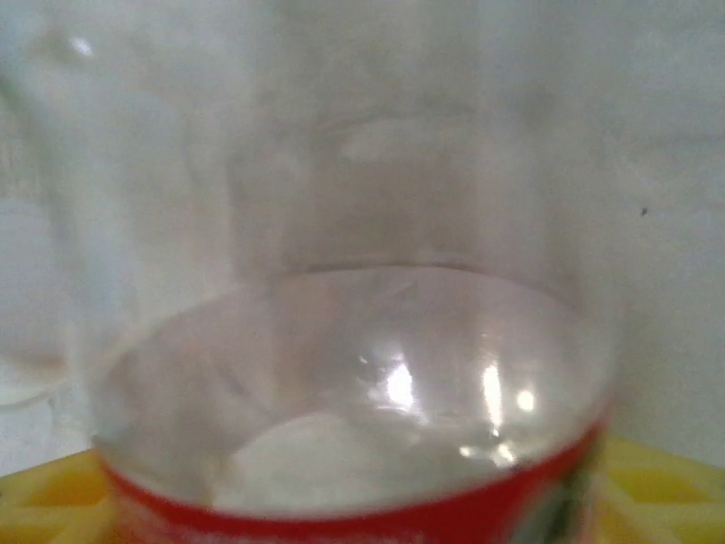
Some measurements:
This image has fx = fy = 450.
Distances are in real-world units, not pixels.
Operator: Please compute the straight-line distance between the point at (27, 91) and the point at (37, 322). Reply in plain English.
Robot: That's roughly 6.0 cm.
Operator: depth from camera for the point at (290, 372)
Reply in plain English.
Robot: I'd estimate 11.1 cm.
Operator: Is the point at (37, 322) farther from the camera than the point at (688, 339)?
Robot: Yes.
